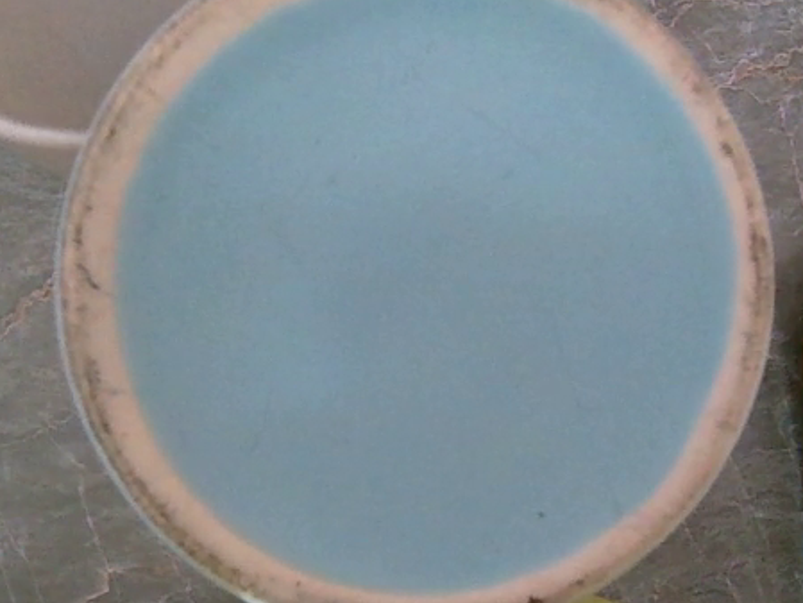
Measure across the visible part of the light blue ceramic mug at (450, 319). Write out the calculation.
Actual size ≈ 5.6 cm
Opposite edges: (153, 34), (671, 530)
Size in the image = √((671 - 153)² + (530 - 34)²) = 717 px
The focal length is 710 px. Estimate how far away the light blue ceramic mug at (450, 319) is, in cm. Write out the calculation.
Depth = focal length · actual size / size in the image = 710 · 5.6 / 717 = 5.5 cm
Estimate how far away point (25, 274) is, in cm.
15.5
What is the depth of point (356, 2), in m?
0.055
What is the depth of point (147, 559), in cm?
15.8
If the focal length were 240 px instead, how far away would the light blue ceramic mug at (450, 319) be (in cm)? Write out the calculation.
Depth = focal length · actual size / size in the image = 240 · 5.6 / 717 = 1.9 cm
